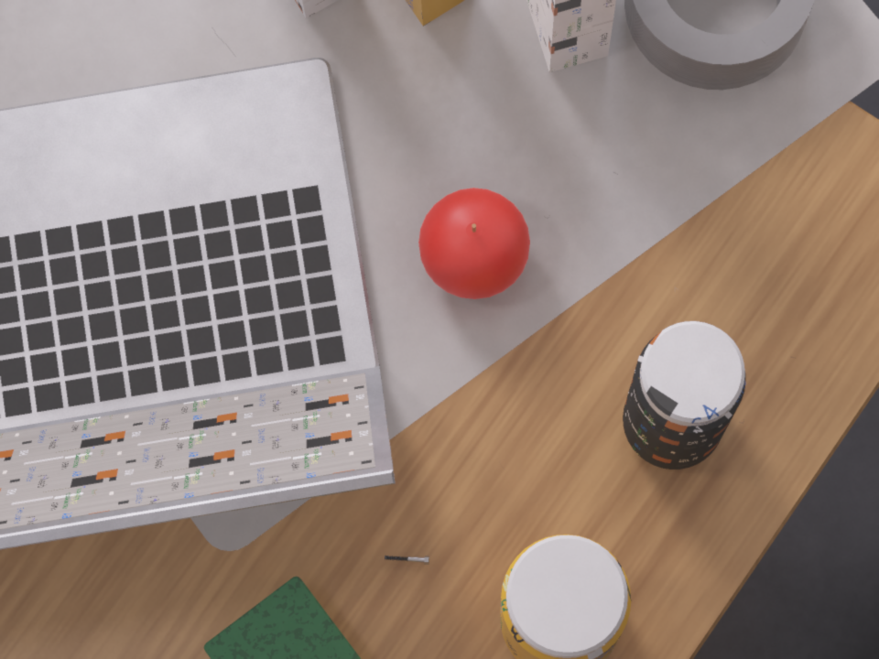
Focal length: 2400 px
Q1. Q: distance between the jar located at (683, 394) and the spot at pixel (24, 291) in cm? No need to be exact. Leave out the unit.
A1. 42

Q2. Determine the distance from the laptop located at (181, 306) to the spot at pixel (180, 255). Answer in cm. No need to be exact. Leave out the unit.
A2. 3

Q3. Say how far the bolt located at (409, 558) is from the spot at pixel (41, 331). Answer in cm. No need to be exact. Leave out the unit.
A3. 26

Q4. What's the depth to the bolt located at (409, 558) in cm? No need to be exact. Leave out the unit.
A4. 142

Q5. What's the range from the camera to the jar located at (683, 394) in cm? No need to be exact. Leave out the unit.
A5. 129

Q6. what depth is the laptop located at (181, 306) at
Answer in cm. No need to be exact. Leave out the unit.
A6. 145

Q7. If I'm looking through this camera, how far away is the spot at pixel (188, 193) in cm? No need to be exact. Leave out the unit.
A7. 146

